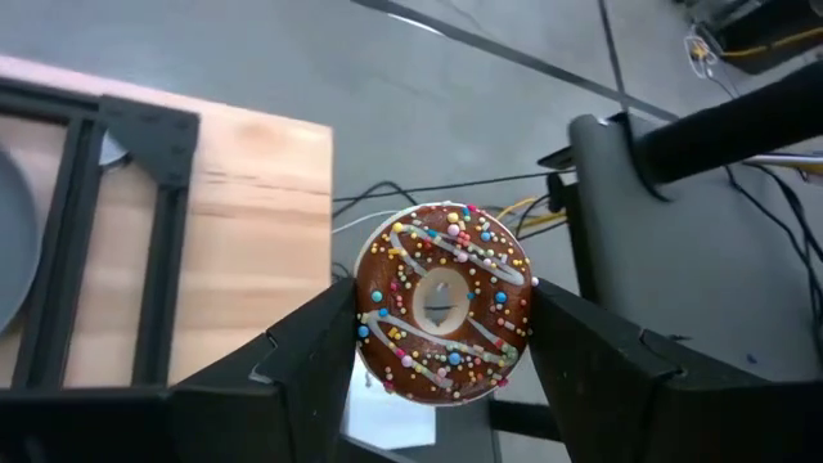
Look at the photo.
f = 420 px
To pick up the brown donut, how wide is it across? I need it in millimetres. 40 mm
Say how far the round grey plate seen at (23, 250) is from the brown donut seen at (441, 243). I need it in millimetres. 285 mm
For this photo, is the round grey plate or the brown donut closer to the camera? The brown donut
